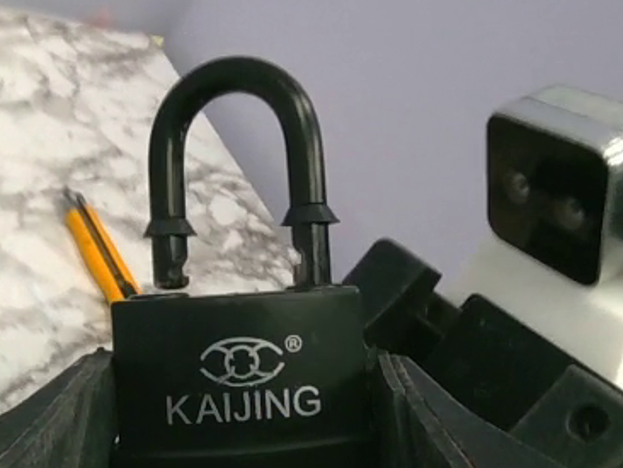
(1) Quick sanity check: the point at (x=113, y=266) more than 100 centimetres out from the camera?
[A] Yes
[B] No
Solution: B
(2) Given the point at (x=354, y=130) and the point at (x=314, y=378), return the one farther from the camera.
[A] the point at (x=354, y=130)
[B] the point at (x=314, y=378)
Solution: A
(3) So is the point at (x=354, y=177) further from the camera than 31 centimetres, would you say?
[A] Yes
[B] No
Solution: A
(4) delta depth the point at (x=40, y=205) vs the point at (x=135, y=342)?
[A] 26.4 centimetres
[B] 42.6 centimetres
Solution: B
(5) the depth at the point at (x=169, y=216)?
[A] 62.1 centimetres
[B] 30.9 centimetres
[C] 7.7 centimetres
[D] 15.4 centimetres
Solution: D
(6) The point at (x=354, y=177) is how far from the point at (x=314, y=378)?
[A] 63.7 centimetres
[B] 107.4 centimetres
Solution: A
